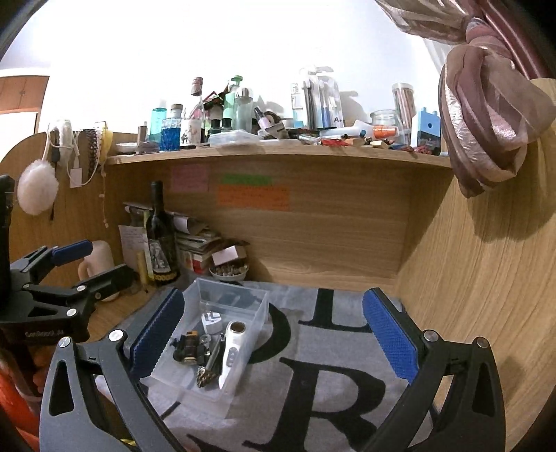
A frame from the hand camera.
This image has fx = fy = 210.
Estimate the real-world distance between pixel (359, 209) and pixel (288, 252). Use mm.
The estimated distance from pixel (288, 252) to pixel (359, 209) is 219 millimetres.
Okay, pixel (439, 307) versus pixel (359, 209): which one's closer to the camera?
When pixel (439, 307) and pixel (359, 209) are compared by distance to the camera, the closer is pixel (439, 307).
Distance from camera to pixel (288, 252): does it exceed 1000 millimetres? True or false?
false
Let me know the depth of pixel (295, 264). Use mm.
The camera depth at pixel (295, 264) is 578 millimetres.
